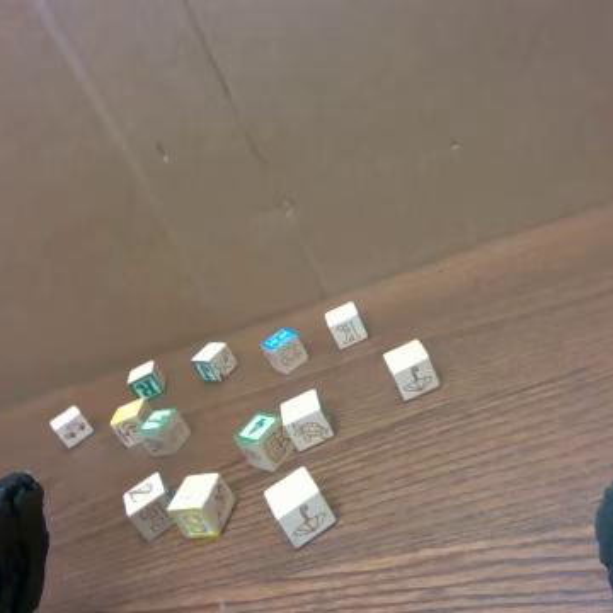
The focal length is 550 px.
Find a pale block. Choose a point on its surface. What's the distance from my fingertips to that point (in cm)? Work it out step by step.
Where the fingertips would meet: pixel (334, 507), depth: about 9.5 cm
Pale block: pixel (303, 516), depth: about 33.3 cm
Ahead = object depth - fingertip depth = 33.3 - 9.5 = 23.8 cm
Right of the fingertips: about -1.9 cm
Down from the fingertips: about 9.3 cm
Distance = sqrt(ahead^2 + right^2 + down^2) = sqrt(23.8^2 + (-1.9)^2 + 9.3^2) = 25.6 cm
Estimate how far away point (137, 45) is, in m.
0.551
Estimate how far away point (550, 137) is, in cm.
53.9
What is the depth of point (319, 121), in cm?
56.2
